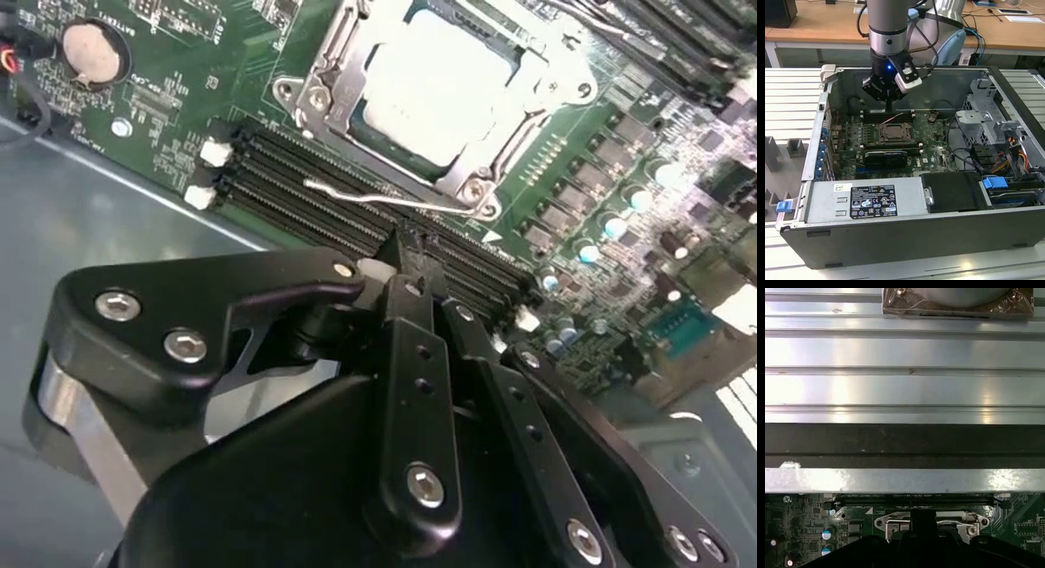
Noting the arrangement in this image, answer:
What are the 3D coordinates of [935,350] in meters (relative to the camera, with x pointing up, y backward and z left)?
(0.081, -0.244, -0.032)

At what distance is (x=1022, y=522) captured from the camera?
0.206m

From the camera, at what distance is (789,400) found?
0.240 m

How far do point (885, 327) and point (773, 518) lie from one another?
213 mm

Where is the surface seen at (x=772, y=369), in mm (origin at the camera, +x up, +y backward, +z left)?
(61, -240, 137)

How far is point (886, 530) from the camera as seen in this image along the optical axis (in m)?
0.198

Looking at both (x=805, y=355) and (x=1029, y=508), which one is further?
(x=805, y=355)

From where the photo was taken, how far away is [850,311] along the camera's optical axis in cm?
24.4

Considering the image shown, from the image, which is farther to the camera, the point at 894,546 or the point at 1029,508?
the point at 1029,508

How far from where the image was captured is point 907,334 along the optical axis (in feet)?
0.802

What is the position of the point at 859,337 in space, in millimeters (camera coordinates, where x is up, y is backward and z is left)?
(94, -243, 48)

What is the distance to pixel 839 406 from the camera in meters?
0.242

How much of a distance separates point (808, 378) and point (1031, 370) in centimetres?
23.7

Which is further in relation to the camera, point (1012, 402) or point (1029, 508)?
point (1012, 402)

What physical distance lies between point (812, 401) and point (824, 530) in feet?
0.416

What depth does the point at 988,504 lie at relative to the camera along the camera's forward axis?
0.661 feet

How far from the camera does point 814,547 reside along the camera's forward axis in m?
0.200

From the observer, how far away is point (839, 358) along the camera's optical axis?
24.1 centimetres

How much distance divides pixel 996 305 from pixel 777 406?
249 mm

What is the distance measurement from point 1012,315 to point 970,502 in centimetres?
19.5

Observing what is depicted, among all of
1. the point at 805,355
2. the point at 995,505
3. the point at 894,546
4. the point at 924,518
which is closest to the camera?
the point at 894,546

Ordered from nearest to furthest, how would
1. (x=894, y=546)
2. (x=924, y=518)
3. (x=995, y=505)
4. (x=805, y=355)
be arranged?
(x=894, y=546)
(x=924, y=518)
(x=995, y=505)
(x=805, y=355)

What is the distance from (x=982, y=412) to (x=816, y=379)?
0.178m
